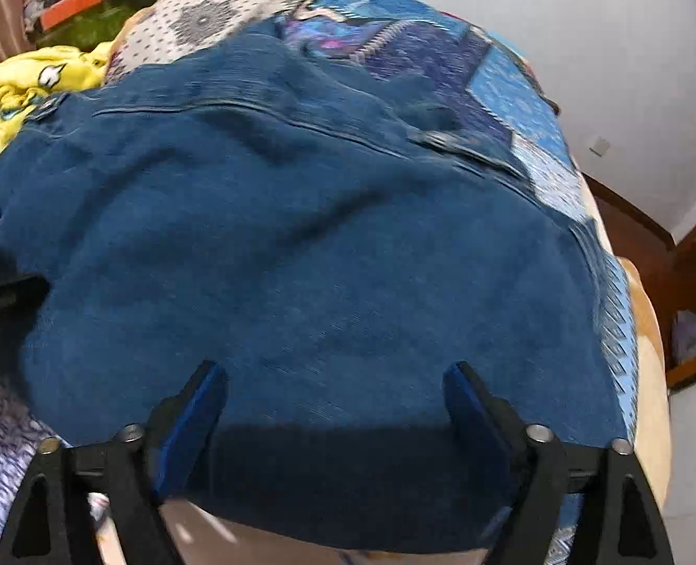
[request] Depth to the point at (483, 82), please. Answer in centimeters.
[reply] 36.6
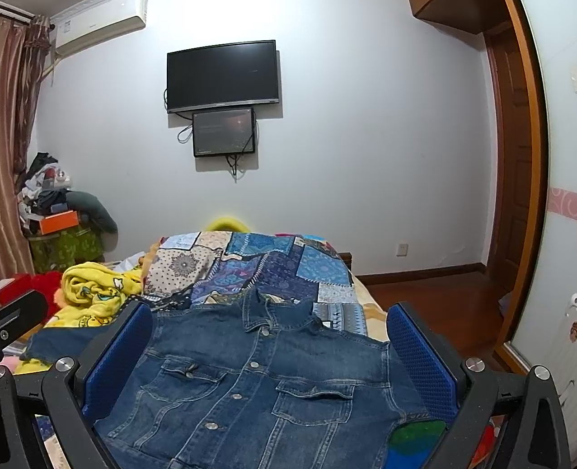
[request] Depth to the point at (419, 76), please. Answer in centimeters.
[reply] 159.6
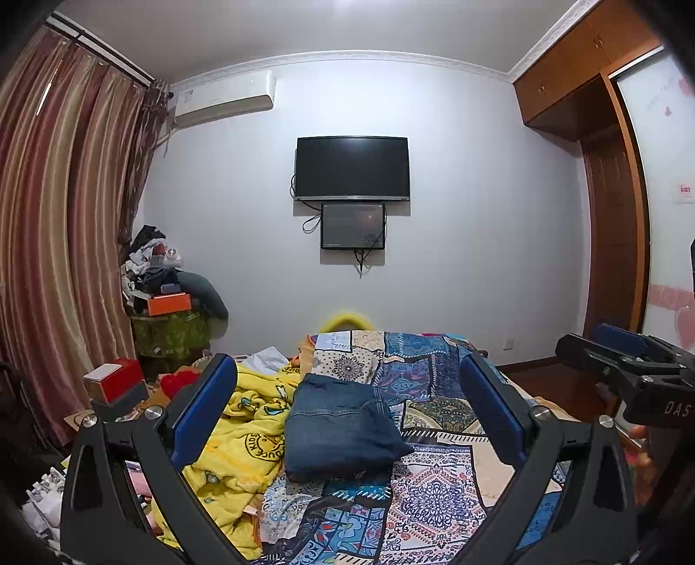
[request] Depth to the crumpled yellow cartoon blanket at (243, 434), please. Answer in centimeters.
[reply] 49.3
